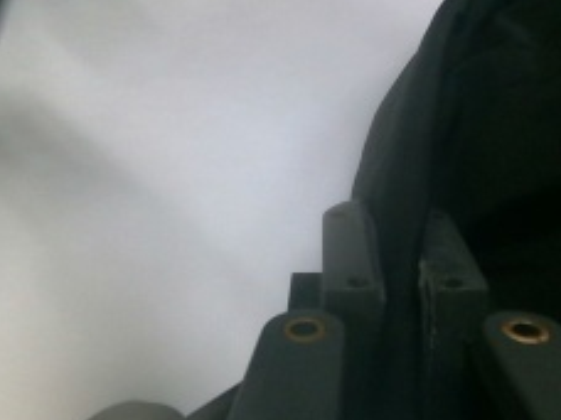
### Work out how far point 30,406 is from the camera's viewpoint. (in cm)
About 11.7 cm

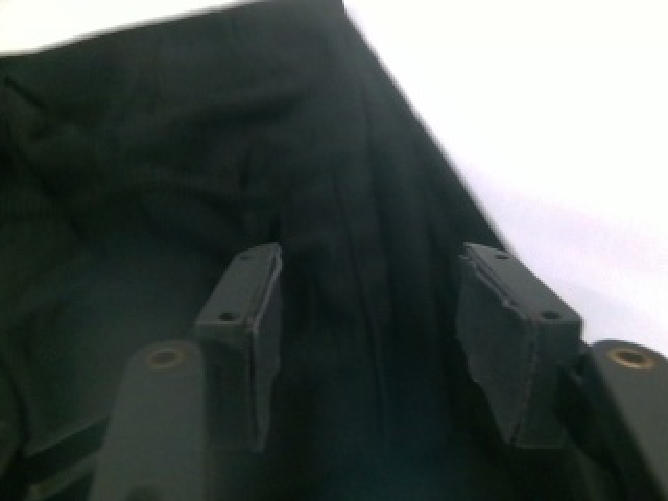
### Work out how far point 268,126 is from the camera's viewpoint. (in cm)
About 19.8 cm

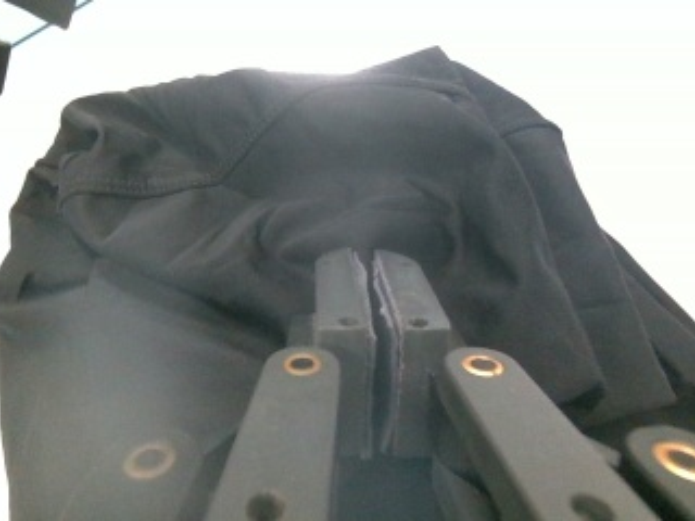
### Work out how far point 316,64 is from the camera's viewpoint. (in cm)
About 24.8 cm

